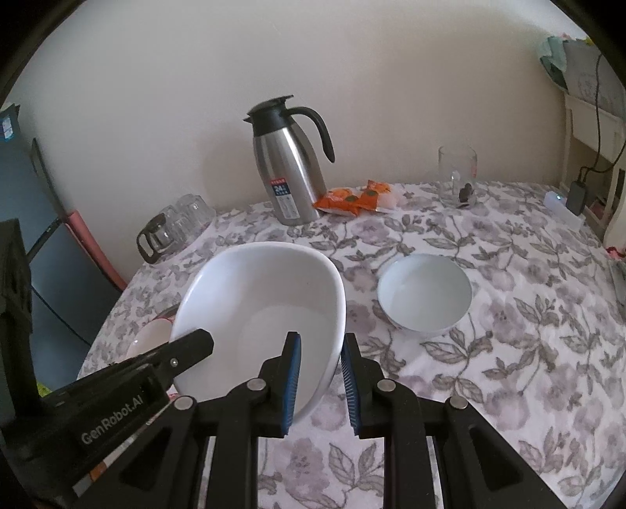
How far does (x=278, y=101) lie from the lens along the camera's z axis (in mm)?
363

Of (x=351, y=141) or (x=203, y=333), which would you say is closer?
(x=203, y=333)

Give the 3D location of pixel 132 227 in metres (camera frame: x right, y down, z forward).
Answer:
(-0.902, -0.235, 0.902)

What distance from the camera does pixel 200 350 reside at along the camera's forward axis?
0.135 m

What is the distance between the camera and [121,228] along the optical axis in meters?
0.922

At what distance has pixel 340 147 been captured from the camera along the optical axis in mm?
542

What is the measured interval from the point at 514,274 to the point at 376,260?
9.14 inches

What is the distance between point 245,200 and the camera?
709 mm

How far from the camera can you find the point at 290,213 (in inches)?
19.89

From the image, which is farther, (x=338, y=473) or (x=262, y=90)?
(x=262, y=90)

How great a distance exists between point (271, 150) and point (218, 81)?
0.317 meters

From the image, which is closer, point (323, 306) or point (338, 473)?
point (323, 306)

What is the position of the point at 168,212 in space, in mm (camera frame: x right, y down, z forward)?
(-473, -203, 641)

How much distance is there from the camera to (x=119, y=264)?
3.851ft

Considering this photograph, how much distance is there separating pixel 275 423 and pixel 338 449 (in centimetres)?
20.0

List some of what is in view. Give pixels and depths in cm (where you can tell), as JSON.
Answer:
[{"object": "smaller white bowl", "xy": [424, 293], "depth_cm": 29.0}, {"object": "bench", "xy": [527, 313]}, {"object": "jug", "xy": [291, 165], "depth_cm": 43.7}]

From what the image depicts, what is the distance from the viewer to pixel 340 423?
0.226m

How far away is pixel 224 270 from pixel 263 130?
0.366 meters
